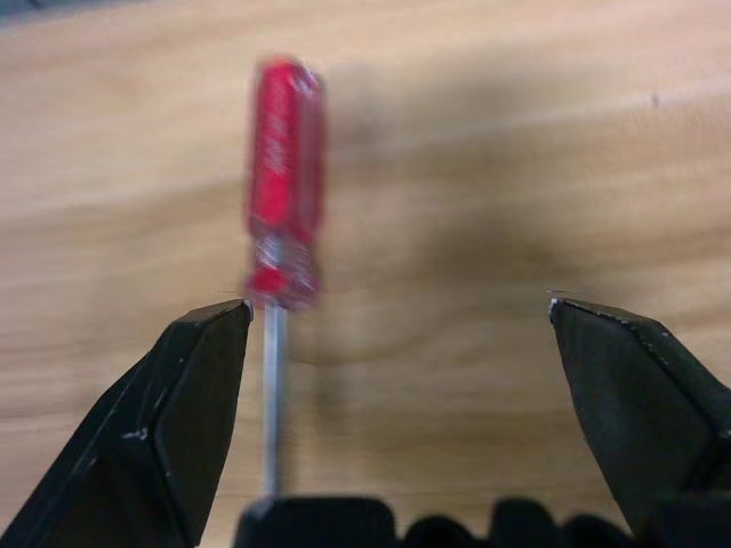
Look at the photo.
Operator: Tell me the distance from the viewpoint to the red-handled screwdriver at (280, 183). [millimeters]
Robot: Depth: 141 millimeters.
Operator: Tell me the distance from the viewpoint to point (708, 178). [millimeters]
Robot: Depth: 142 millimeters.
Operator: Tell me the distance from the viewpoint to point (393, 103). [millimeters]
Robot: Depth: 168 millimeters.
